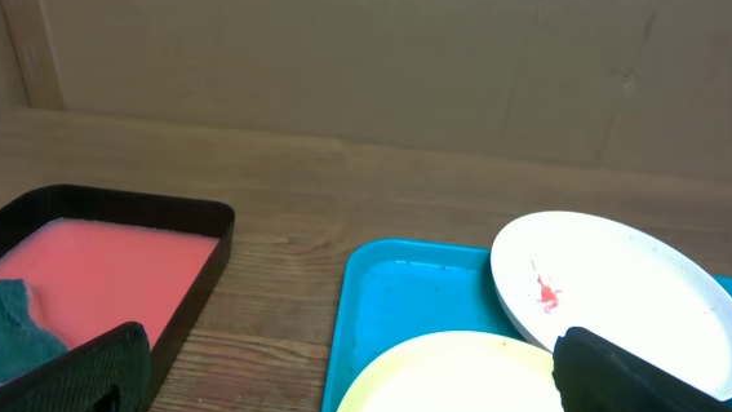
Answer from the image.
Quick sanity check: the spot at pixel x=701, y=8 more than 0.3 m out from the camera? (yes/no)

yes

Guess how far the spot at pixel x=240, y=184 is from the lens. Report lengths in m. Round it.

0.48 m

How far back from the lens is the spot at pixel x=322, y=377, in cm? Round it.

28 cm

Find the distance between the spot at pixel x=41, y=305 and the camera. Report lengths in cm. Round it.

29 cm

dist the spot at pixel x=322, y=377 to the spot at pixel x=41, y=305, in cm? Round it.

21 cm

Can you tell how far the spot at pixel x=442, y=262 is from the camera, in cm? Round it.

38 cm

